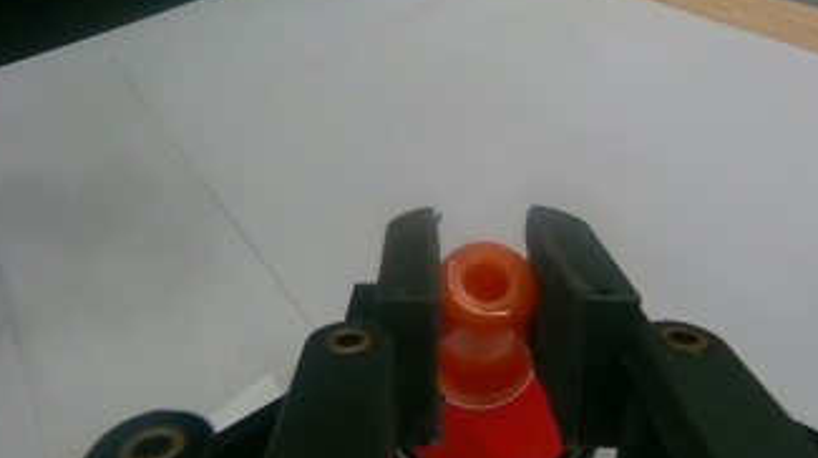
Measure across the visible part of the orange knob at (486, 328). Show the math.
Real size ≈ 2.8 cm
Endpoints: (484, 404), (489, 243)
Size in the image = √((489 − 484)² + (404 − 243)²) = 161 px
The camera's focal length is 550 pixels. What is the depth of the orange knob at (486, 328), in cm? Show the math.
Distance = focal length × real size ÷ size in the image = 550 × 2.8 ÷ 161 = 9.6 cm
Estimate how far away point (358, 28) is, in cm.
36.5
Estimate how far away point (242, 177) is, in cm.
26.7
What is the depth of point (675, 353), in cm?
6.7
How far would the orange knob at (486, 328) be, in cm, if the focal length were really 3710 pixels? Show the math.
Distance = focal length × real size ÷ size in the image = 3710 × 2.8 ÷ 161 = 64.5 cm
